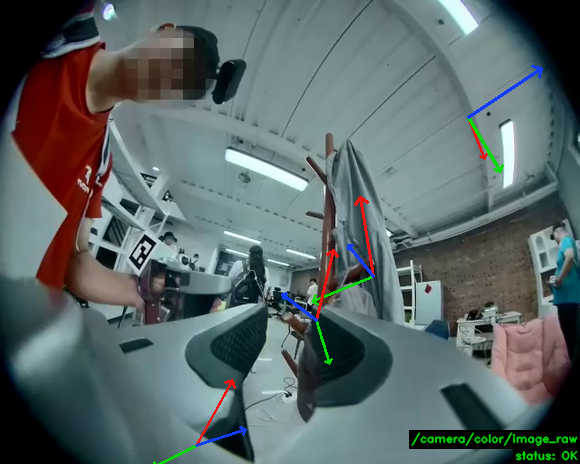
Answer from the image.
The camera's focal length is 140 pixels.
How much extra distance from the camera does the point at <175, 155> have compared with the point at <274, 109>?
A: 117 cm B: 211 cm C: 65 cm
C
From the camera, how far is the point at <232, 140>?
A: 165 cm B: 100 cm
A
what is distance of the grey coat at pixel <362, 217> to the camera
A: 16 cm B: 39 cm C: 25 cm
C
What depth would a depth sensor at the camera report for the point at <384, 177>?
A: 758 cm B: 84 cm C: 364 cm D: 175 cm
D
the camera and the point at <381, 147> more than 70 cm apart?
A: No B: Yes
B
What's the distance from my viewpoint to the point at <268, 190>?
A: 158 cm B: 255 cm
B
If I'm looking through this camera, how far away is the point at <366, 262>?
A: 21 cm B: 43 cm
A
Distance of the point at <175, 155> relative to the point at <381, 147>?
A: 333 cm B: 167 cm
A
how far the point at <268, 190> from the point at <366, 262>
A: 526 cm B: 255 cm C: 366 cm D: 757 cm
B
